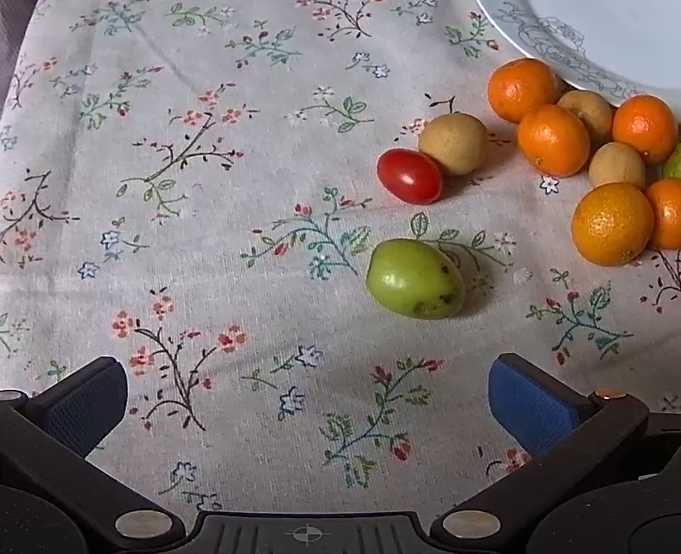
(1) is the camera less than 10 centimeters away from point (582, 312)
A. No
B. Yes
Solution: A
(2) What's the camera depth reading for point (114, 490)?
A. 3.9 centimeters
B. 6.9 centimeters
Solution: B
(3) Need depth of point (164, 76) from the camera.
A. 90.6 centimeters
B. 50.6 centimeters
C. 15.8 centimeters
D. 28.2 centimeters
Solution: D
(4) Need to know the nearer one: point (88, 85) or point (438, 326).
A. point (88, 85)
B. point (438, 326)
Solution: B
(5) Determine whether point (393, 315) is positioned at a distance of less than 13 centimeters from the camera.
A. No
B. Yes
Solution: A
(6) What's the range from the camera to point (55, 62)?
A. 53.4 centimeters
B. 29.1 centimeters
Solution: B
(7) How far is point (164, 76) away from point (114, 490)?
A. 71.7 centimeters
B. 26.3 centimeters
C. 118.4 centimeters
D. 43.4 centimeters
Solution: B
